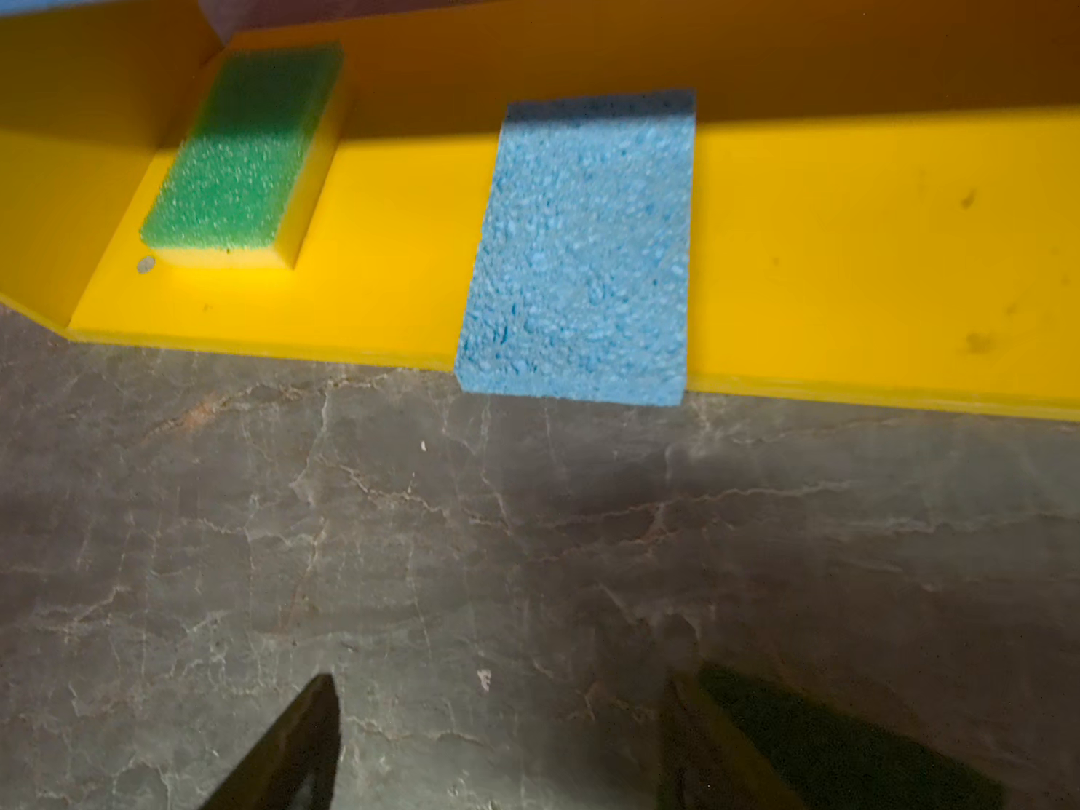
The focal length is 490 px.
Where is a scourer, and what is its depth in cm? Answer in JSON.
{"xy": [241, 189], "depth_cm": 21.6}
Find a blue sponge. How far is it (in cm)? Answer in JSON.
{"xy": [581, 277], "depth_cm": 17.1}
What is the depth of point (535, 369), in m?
0.163
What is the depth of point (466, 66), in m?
0.244
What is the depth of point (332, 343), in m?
0.203
